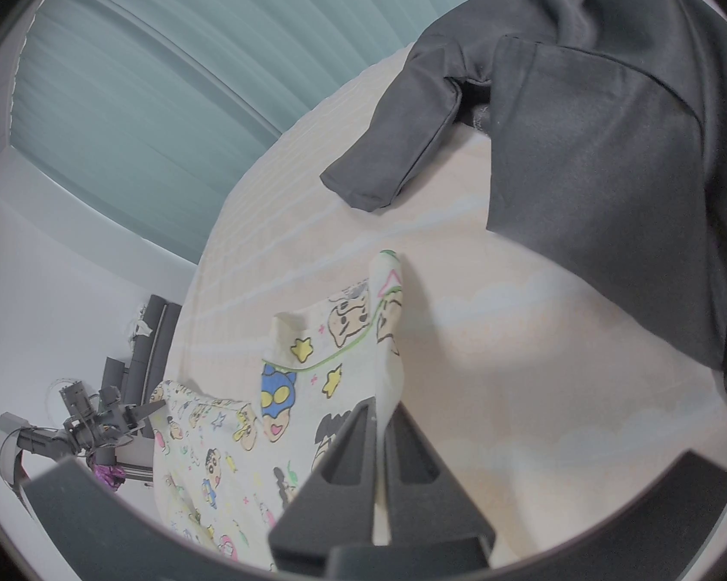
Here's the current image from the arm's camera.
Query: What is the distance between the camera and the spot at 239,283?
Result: 35.4 cm
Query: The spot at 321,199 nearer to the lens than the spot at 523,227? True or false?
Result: false
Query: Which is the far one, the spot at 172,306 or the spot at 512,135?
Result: the spot at 172,306
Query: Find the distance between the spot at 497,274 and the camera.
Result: 11.1 cm
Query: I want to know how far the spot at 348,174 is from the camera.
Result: 19.7 cm
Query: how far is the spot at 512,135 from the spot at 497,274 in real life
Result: 7.3 cm
